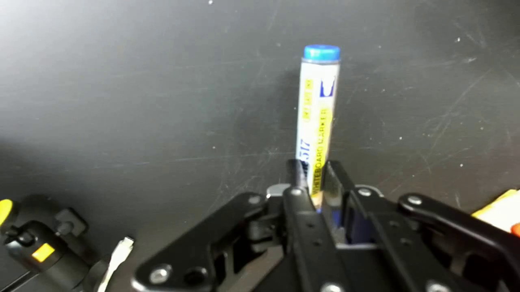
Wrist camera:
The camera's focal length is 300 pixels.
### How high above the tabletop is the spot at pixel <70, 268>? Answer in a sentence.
Relative to the tabletop, the height of the spot at pixel <70, 268> is 29 mm.

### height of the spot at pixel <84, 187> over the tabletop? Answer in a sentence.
The spot at pixel <84, 187> is 0 mm above the tabletop.

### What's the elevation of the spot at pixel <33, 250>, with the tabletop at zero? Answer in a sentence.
The spot at pixel <33, 250> is 35 mm above the tabletop.

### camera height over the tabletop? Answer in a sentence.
The camera is 198 mm above the tabletop.

